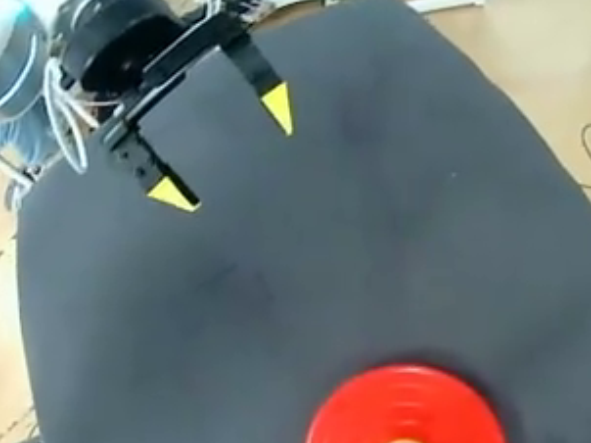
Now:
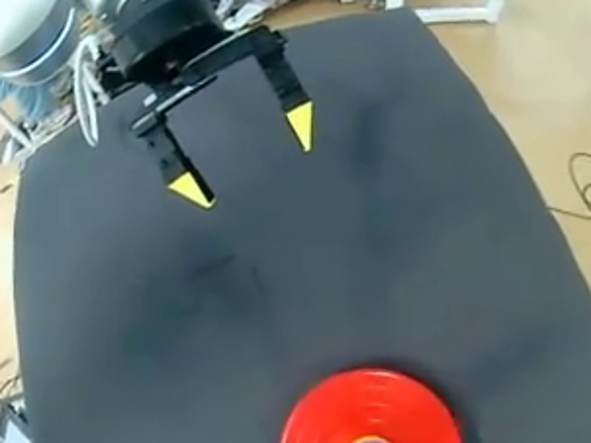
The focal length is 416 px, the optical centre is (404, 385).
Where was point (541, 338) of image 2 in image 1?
[577, 310]
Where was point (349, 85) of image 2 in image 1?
[335, 73]
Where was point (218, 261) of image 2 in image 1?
[220, 271]
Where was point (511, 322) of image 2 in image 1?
[543, 296]
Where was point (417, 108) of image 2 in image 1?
[410, 86]
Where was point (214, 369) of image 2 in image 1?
[227, 384]
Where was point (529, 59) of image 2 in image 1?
[523, 36]
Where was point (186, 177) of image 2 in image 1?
[165, 182]
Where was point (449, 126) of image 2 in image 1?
[446, 99]
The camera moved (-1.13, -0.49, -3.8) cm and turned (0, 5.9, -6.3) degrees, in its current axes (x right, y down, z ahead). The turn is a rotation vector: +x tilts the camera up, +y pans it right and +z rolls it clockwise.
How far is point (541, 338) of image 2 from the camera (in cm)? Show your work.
Match in image 1: (577, 310)
Lens distortion: too large to triangulate
Depth by eye ≈ 40.8 cm
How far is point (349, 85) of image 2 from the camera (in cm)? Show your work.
Match in image 1: (335, 73)
Lens distortion: too large to triangulate
Depth by eye ≈ 41.5 cm
